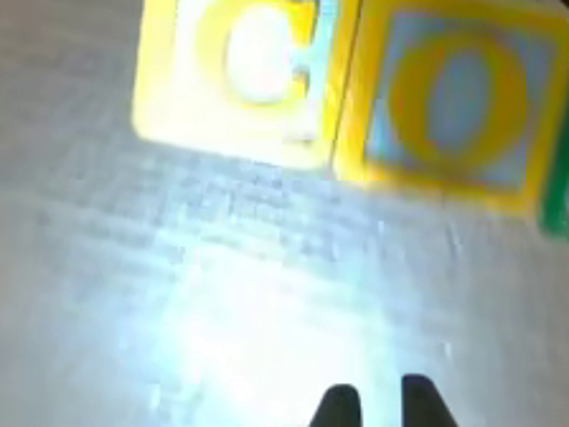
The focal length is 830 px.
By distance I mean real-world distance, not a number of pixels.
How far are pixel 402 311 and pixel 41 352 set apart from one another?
0.247ft

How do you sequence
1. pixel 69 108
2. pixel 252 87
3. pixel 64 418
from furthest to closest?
pixel 64 418, pixel 69 108, pixel 252 87

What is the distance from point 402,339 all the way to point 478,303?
0.017 meters

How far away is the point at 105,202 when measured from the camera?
162mm

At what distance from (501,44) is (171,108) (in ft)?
0.157

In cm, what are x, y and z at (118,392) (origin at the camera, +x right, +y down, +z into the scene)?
(-3.4, 3.7, 17.7)

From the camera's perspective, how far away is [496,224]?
0.489 feet

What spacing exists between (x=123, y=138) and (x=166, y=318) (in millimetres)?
38

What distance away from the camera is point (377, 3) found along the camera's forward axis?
109 mm

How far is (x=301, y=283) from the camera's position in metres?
0.161

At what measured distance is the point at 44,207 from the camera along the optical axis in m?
0.165

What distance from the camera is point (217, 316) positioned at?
0.546ft

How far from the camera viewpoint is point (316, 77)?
0.377 feet

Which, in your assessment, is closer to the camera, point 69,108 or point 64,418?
point 69,108

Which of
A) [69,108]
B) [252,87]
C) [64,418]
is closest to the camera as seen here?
[252,87]

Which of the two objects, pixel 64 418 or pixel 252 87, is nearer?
pixel 252 87

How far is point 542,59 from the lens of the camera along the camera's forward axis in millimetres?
108

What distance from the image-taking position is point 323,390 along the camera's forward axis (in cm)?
16.8

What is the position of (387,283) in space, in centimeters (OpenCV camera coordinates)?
(2.0, 1.3, 15.7)

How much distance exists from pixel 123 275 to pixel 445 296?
6.3cm

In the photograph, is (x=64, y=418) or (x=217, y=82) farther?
(x=64, y=418)

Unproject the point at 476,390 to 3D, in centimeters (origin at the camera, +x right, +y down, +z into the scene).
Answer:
(3.8, 3.4, 16.2)

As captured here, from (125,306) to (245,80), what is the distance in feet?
0.228
